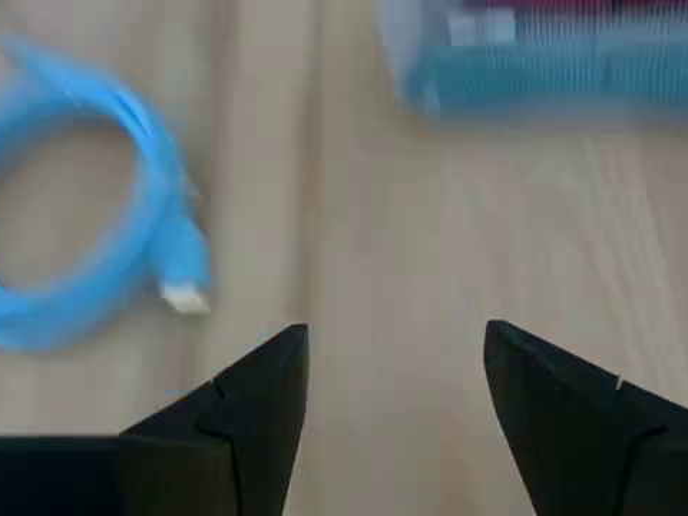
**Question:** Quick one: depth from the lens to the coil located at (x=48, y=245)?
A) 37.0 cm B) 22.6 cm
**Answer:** B) 22.6 cm

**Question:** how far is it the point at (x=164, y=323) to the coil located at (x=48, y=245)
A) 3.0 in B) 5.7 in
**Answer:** A) 3.0 in

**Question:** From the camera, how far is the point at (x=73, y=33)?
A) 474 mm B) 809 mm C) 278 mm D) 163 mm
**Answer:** C) 278 mm

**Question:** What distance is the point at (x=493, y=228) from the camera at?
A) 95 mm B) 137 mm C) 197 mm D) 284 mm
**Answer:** C) 197 mm

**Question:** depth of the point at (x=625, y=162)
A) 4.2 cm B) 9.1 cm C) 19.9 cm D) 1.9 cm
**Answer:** C) 19.9 cm

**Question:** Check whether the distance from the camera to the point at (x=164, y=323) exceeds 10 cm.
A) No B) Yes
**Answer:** B) Yes

